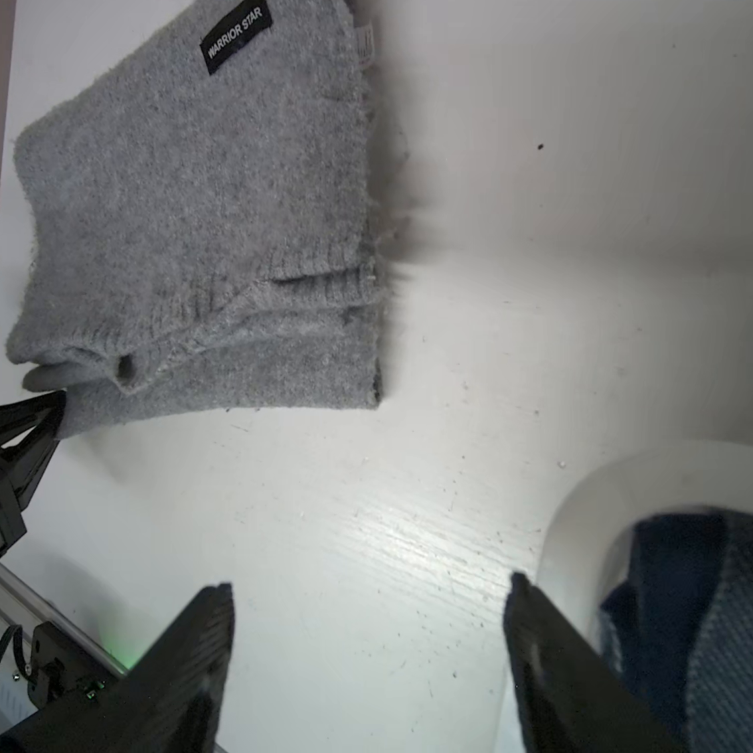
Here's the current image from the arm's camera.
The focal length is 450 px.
(1) Where does the cloth at (192, 176) sit laterally compared with the fingertips?
Solution: Left by 0.101 m.
(2) How far does the TCP still need to travel forward to reach the level of the cloth at (192, 176)?
Solution: 0.210 m.
(3) What's the image-vertical offset of the cloth at (192, 176) from the gripper's line in the wrist camera?
Solution: Up by 0.058 m.
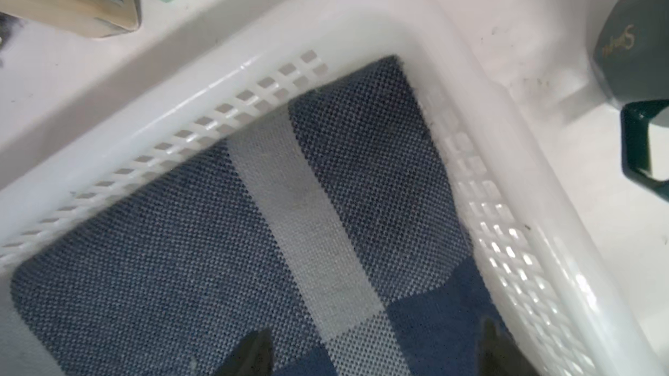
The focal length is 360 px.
(4) Where does the cloth at (300, 234) sit laterally compared with the fingertips?
Solution: Left by 0.032 m.
(5) How far does the TCP still need to travel forward to reach the level of the cloth at (300, 234)?
Solution: 0.065 m.
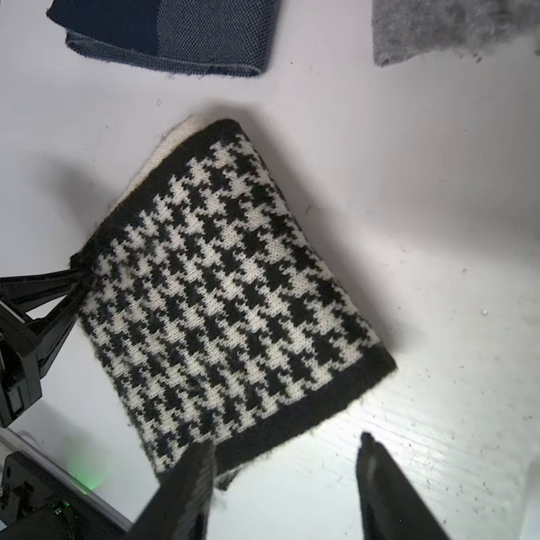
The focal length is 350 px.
(6) Where does the cloth at (177, 11) sit laterally compared with the fingertips?
Solution: Left by 0.085 m.
(7) How far does the TCP still need to travel forward to reach the level of the cloth at (177, 11)?
Solution: 0.269 m.
